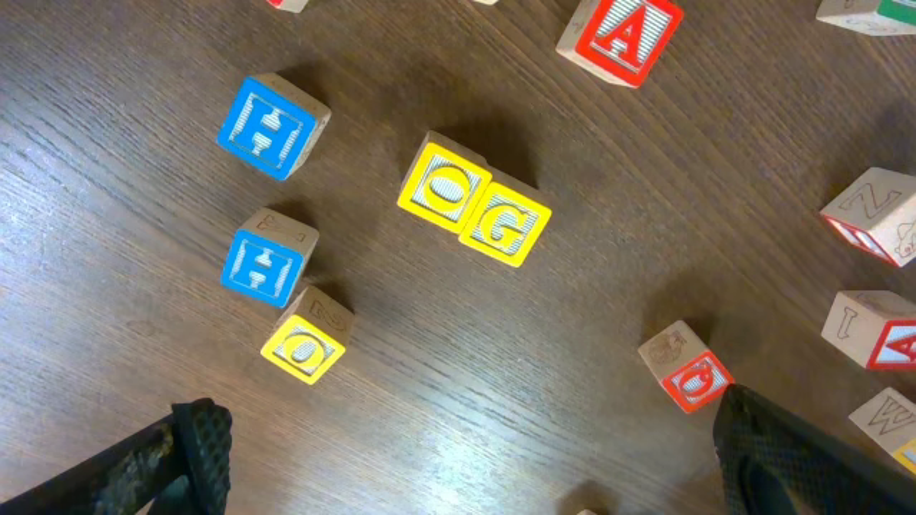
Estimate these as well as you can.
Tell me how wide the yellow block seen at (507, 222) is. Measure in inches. Around 1.2 in.
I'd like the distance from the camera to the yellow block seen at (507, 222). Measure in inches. Around 7.9 in.
